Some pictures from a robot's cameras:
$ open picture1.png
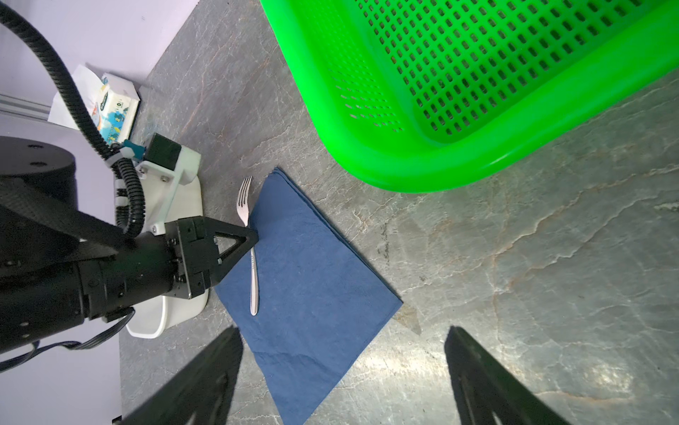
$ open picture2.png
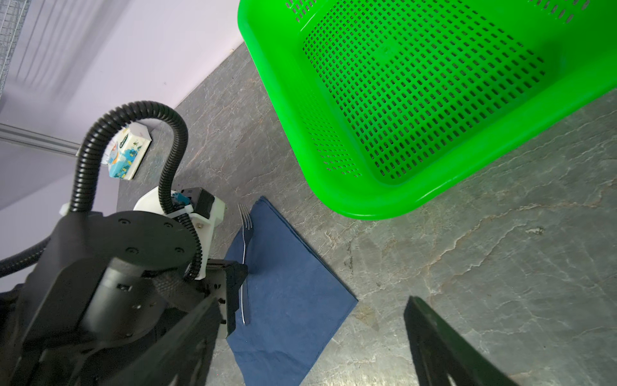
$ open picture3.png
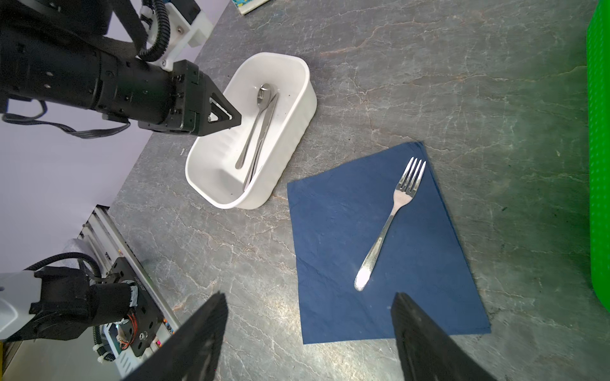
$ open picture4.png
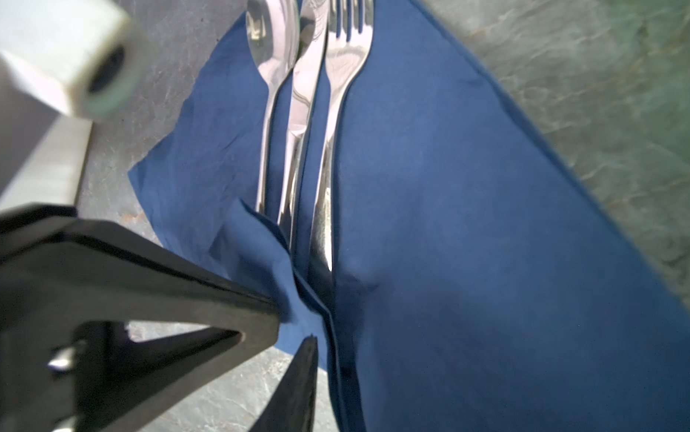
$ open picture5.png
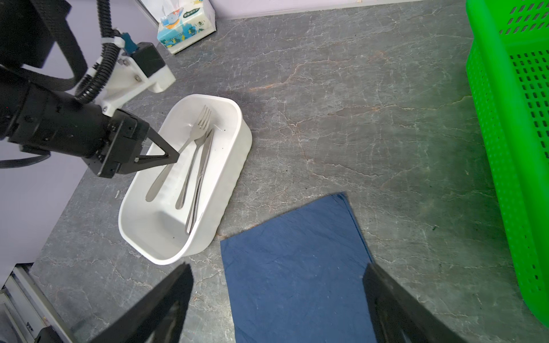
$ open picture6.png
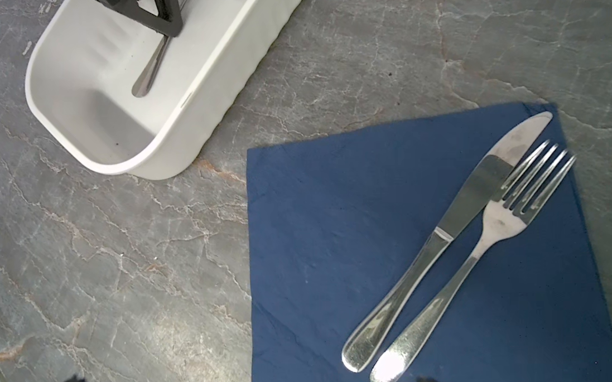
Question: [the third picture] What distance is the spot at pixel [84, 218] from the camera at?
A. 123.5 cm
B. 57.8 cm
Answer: B. 57.8 cm

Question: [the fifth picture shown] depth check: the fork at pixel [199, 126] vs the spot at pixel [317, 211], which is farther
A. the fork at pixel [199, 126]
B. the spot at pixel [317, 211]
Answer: A. the fork at pixel [199, 126]

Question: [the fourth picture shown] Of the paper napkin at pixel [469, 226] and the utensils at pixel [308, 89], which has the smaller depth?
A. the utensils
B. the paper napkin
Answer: B. the paper napkin

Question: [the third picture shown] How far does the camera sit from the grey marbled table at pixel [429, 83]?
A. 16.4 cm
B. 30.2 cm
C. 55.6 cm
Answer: B. 30.2 cm

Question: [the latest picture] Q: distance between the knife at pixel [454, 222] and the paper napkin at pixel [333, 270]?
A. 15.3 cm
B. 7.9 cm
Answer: B. 7.9 cm

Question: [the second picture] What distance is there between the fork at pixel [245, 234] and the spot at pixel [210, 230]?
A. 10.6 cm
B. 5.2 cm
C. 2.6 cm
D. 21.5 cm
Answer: A. 10.6 cm

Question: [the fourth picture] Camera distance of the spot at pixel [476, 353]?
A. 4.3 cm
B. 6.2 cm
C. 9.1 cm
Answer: C. 9.1 cm

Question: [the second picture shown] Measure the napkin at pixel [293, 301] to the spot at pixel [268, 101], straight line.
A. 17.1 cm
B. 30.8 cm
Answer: B. 30.8 cm

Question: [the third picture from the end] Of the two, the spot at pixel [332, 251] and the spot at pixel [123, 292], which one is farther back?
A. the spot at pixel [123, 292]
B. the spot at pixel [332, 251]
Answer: B. the spot at pixel [332, 251]

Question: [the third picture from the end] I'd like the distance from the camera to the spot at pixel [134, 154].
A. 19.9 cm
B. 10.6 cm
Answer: A. 19.9 cm

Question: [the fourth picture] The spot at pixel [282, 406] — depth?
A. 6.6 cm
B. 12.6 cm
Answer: A. 6.6 cm

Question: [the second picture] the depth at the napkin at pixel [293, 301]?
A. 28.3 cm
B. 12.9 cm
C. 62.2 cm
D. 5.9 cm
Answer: A. 28.3 cm

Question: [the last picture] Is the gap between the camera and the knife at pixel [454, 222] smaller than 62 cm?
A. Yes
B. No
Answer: A. Yes

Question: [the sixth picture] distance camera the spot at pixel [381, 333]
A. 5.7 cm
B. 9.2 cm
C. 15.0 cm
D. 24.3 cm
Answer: D. 24.3 cm

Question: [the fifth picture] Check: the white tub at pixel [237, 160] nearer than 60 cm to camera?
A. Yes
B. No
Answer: A. Yes

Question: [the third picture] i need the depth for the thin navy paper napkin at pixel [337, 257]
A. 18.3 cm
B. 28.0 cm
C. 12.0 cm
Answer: B. 28.0 cm

